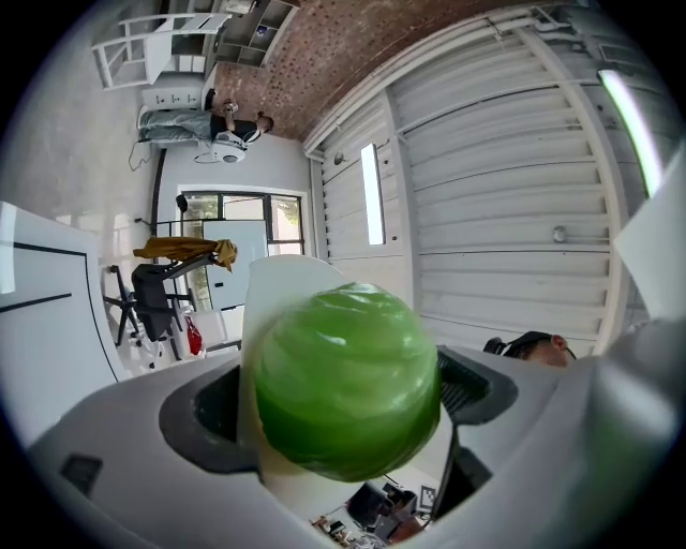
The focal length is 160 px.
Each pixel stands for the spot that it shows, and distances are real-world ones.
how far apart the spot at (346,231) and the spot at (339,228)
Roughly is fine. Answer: 0.2 m or so.
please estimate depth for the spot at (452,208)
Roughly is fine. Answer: Roughly 1.3 m from the viewpoint.
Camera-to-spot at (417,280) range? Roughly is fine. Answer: Around 1.7 m.
